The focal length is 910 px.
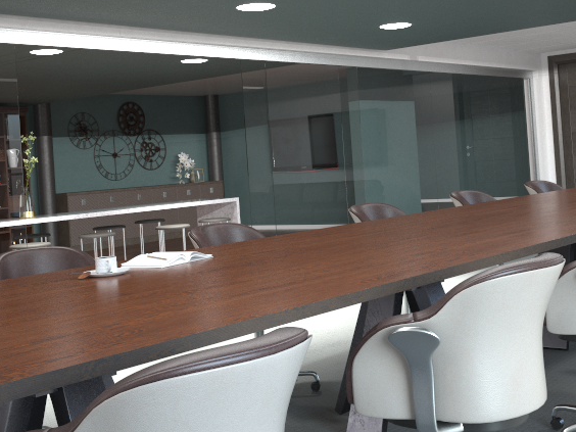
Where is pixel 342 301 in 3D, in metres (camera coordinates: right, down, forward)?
(0.13, 0.20, 2.12)

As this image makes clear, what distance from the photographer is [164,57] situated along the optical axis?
8047 millimetres

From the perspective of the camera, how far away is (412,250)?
2.97 metres

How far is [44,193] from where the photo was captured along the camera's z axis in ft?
40.8

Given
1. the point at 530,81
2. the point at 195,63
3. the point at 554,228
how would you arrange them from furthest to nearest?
the point at 530,81 → the point at 195,63 → the point at 554,228

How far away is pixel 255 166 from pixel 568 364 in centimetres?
365

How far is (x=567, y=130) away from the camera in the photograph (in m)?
11.1

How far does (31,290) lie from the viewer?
8.73 feet

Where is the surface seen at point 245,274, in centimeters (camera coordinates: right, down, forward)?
(-12, 17, 267)

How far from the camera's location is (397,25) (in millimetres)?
6822

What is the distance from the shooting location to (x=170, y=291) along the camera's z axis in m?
2.41

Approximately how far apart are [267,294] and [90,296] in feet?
1.68

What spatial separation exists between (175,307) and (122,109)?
11.9 meters

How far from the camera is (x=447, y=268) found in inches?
97.5

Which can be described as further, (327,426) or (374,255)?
(327,426)

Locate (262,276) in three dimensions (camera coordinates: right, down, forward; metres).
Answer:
(-0.07, 0.17, 2.59)

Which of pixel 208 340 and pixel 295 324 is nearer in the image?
pixel 208 340

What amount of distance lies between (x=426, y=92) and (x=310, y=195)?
219 cm

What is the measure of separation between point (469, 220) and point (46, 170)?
30.5 feet

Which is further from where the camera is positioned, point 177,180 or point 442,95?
point 177,180

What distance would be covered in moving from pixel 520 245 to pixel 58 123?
10810mm

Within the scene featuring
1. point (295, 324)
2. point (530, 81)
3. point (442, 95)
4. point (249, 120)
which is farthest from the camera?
point (530, 81)

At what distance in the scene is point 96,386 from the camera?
7.44ft
